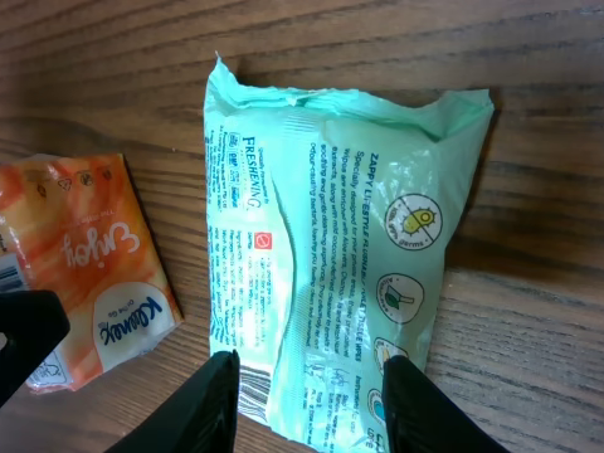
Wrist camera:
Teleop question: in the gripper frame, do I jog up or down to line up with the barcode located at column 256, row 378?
Down.
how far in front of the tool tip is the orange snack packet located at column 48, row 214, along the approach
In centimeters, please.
About 5.0 centimetres.
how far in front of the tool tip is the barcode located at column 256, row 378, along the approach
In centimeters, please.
About 3.2 centimetres.
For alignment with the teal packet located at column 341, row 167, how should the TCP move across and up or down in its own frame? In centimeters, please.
Right: 0.6 centimetres; up: 4.4 centimetres.
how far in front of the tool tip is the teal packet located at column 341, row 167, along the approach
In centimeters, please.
About 2.0 centimetres.
